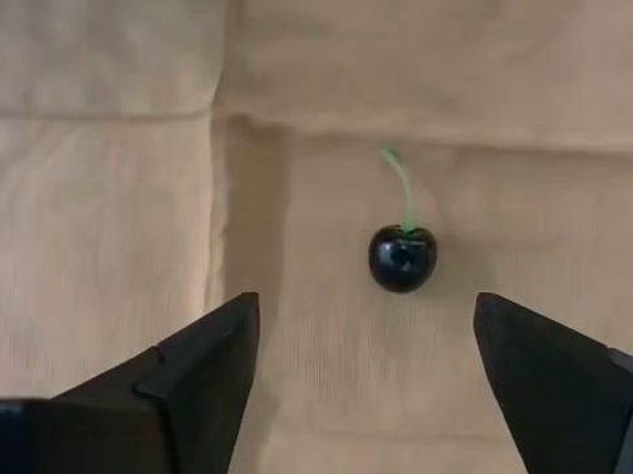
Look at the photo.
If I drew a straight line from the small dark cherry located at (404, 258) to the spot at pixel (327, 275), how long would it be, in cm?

Approximately 3.0 cm.

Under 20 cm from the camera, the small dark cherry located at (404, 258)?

Yes.

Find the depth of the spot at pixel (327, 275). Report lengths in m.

Approximately 0.161 m.

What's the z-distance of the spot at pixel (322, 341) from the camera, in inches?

Approximately 6.3 in.

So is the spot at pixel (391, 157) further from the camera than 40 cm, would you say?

No.

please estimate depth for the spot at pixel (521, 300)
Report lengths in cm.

Approximately 15.8 cm.

